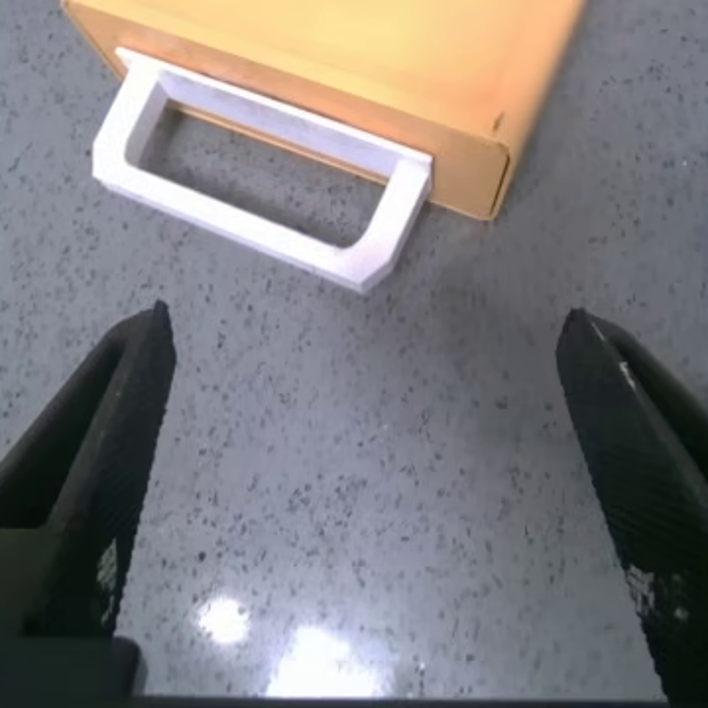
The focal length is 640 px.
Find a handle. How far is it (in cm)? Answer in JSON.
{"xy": [356, 264], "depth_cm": 25.9}
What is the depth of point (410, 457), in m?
0.287
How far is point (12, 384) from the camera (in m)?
0.322
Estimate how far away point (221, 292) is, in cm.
31.2
